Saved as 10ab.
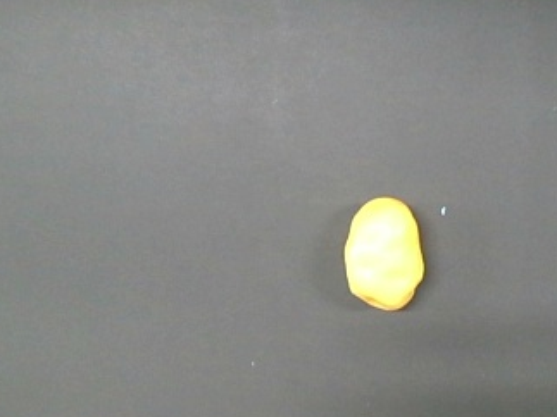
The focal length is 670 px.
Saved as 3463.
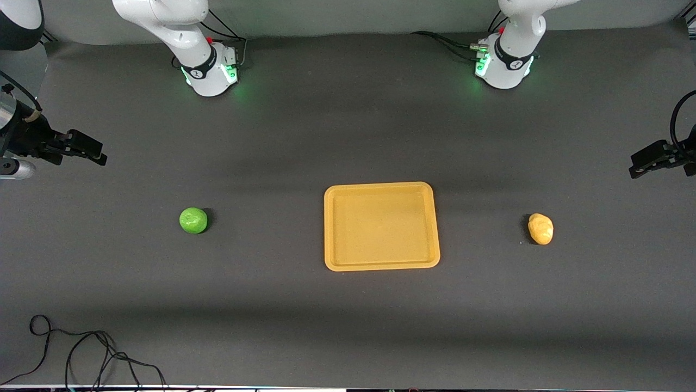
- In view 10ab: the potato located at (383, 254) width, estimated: 66 millimeters
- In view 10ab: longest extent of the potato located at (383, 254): 94 millimeters
